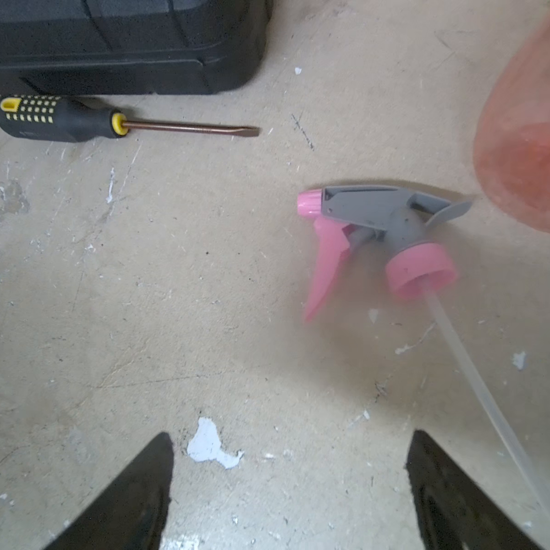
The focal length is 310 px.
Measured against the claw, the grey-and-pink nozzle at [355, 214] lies right.
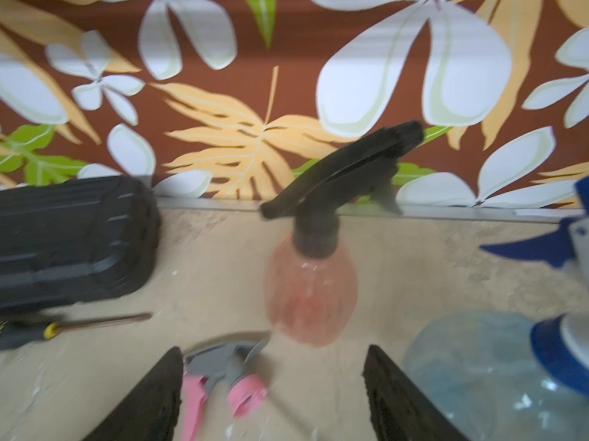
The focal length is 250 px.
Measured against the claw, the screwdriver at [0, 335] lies left.
